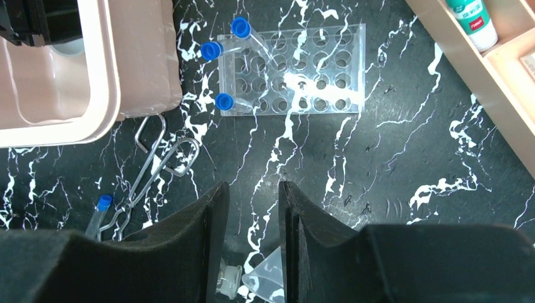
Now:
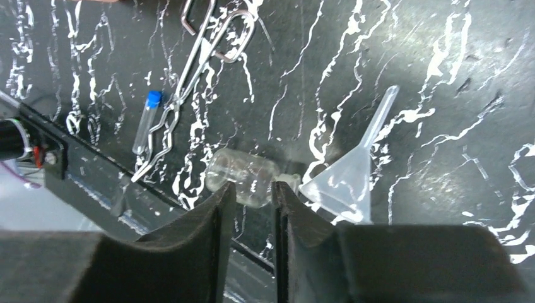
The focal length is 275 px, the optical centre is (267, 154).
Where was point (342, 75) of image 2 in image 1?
[268, 189]
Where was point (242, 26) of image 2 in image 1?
[189, 149]
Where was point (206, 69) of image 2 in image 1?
[157, 178]
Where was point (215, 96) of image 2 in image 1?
[166, 201]
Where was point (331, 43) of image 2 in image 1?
[259, 167]
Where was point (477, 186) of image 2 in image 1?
hidden
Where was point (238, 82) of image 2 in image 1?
[186, 190]
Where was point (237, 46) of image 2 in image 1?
[185, 163]
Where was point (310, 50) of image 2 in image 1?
[244, 171]
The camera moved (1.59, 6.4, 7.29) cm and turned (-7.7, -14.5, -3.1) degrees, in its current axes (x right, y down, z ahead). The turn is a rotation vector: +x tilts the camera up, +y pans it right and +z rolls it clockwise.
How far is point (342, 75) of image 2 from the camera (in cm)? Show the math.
In image 1: (268, 189)
Lens distortion: small
Corrected for the turn = (268, 189) rotated by (7.7, 14.5, 3.1) degrees = (338, 154)
Shift in y = 154 − 75 = 79 px
Pixels from centre = 154 − 154 = 0 px
Depth = (focal length × move down − pixels from centre × move ahead) ÷ shift = (275 × 6.4 − 0 × 7.29) ÷ 79 = (1760 − 0) ÷ 79 = 1760 ÷ 79 = 22.3 cm
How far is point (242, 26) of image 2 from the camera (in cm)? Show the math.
In image 1: (189, 149)
Lens distortion: small
Corrected for the turn = (189, 149) rotated by (7.7, 14.5, 3.1) degrees = (262, 110)
Shift in y = 110 − 26 = 84 px
Pixels from centre = 110 − 154 = -44 px
Depth = (focal length × move down − pixels from centre × move ahead) ÷ shift = (275 × 6.4 − (-44) × 7.29) ÷ 84 = (1760 − (-320.76)) ÷ 84 = 2080.76 ÷ 84 = 24.8 cm
